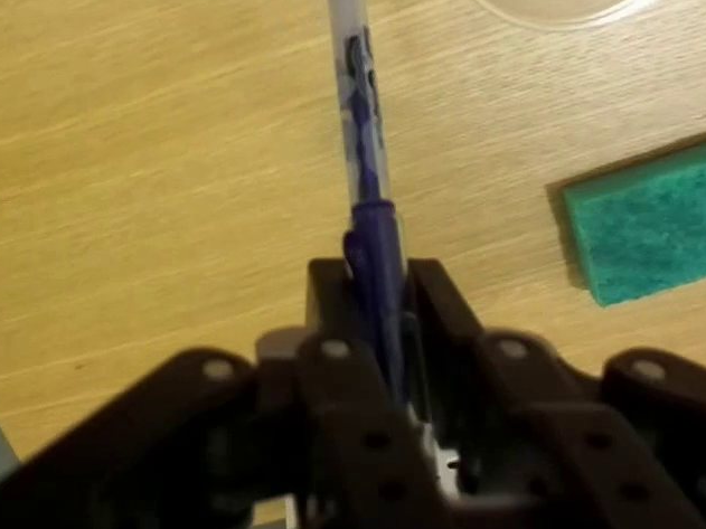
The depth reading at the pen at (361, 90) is 17 cm.
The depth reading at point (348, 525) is 9 cm.
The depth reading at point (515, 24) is 37 cm.
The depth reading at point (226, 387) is 11 cm.
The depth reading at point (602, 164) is 41 cm.
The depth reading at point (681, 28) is 39 cm.
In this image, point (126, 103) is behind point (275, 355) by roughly 23 cm.
